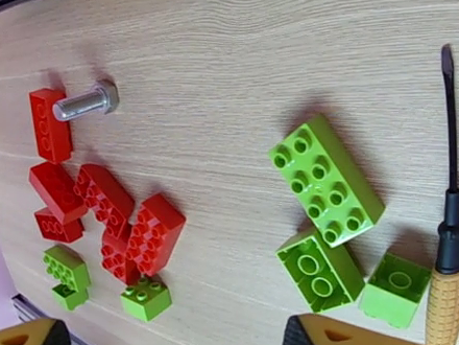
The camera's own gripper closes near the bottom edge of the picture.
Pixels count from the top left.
Must the jaws be moved left so they line up with the screwdriver @ (x=448, y=292)? (yes/no)
No

How far left or right of the fingertips is the grey bolt @ (x=102, y=97)?
Left by 54mm

